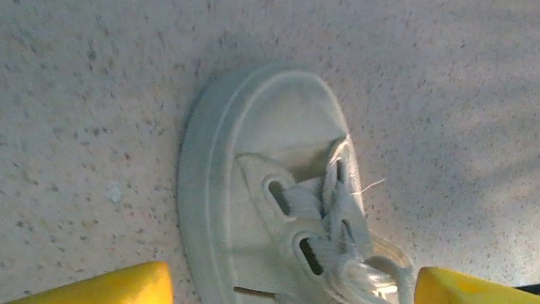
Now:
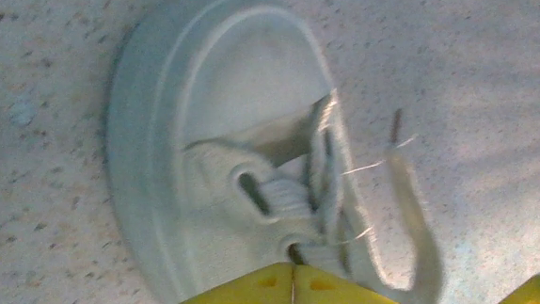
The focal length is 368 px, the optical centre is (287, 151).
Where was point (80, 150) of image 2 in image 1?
[154, 214]
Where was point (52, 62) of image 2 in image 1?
[130, 155]
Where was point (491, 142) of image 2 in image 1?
[509, 153]
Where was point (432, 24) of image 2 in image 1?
[427, 61]
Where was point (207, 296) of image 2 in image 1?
on the gripper
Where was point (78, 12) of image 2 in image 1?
[144, 117]
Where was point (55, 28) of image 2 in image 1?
[130, 131]
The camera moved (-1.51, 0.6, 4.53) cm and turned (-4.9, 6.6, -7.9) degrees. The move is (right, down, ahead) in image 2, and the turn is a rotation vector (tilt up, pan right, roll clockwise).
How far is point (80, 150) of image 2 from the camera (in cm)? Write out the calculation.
In image 1: (154, 214)
Lens distortion: small
Without the rotation = (154, 214) rotated by (4.9, -6.6, 7.9) degrees = (100, 162)
Parallax in x = 100 - 80 = 20 px
Pixels from centre = 100 - 287 = -187 px
Depth = (focal length * move right - pixels from centre * move ahead) / parallax = (368 * (-1.51) - (-187) * 4.53) / 20 = (-555.68 - (-847.11)) / 20 = 291.43 / 20 = 14.6 cm
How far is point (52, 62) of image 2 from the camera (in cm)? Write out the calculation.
In image 1: (130, 155)
Lens distortion: small
Without the rotation = (130, 155) rotated by (4.9, -6.6, 7.9) degrees = (79, 97)
Parallax in y = 97 - 62 = 35 px
Pixels from centre = 97 - 151 = -54 px
Depth = (focal length * move down - pixels from centre * move ahead) / parallax = (368 * 0.6 - (-54) * 4.53) / 35 = (220.8 - (-244.62)) / 35 = 465.42 / 35 = 13.3 cm
